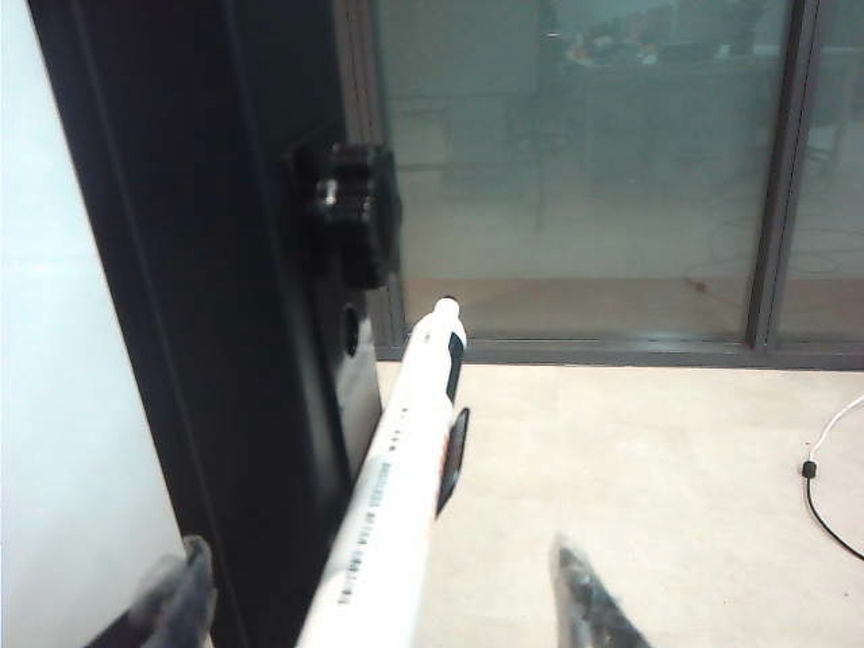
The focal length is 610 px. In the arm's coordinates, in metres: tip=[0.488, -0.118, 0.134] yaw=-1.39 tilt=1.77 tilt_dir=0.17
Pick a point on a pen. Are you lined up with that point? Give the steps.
Pen: at (393, 501)
Going straight down, the gripper lands at: (382, 560)
Offset right in the image ≈ 0.002 m
Offset up in the image ≈ 0.005 m
Image right, in the arm's axes = (cos(yaw), sin(yaw)) = (cos(-1.39), sin(-1.39)) = (0.180, -0.984)
Image up, in the arm's axes = (-sin(yaw), cos(yaw)) = (0.984, 0.180)
Move = offset right × image right + offset up × image up = 0.002 × (0.180, -0.984) + 0.005 × (0.984, 0.180) = (0.005, -0.001) m
New position = tip + move = (0.488, -0.118) + (0.005, -0.001) = (0.493, -0.119) m
Distance to move = √(0.005² + (-0.001)²) = 0.005 m
Lined up (within 0.02 m)? 0.005 < 0.02, so yes
